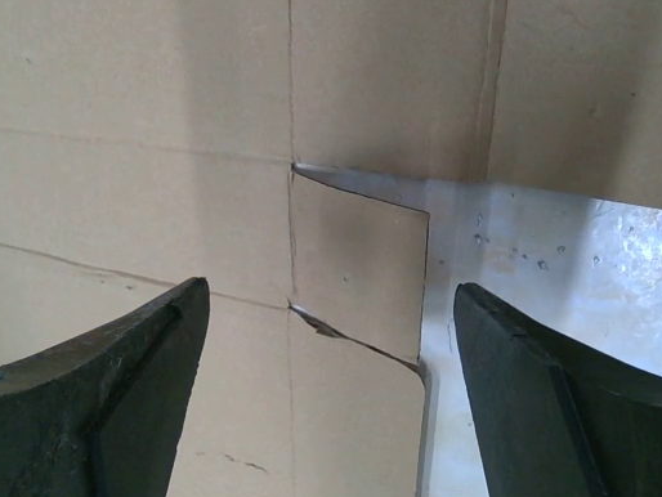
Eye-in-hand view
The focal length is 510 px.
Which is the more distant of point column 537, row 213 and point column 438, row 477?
Point column 438, row 477.
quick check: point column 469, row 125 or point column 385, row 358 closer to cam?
Point column 469, row 125.
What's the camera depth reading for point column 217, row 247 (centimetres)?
20.1 centimetres.
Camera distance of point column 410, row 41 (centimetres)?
14.3 centimetres.
